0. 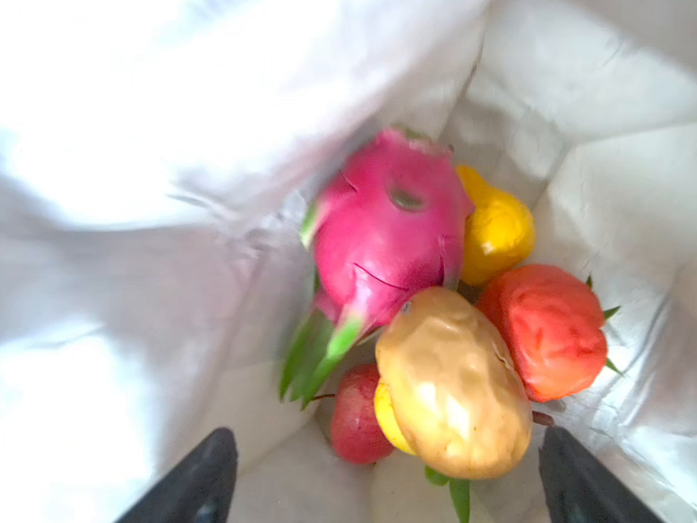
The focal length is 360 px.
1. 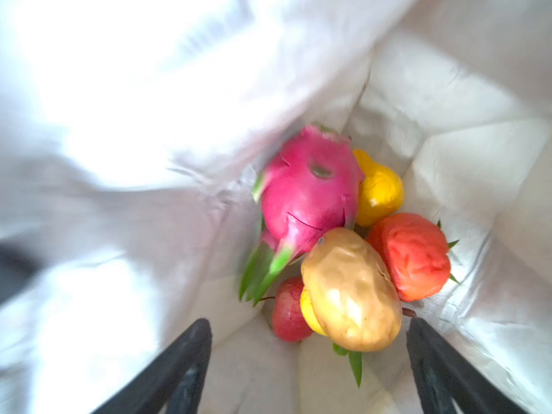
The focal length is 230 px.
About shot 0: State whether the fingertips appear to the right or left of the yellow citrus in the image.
left
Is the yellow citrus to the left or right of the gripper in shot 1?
right
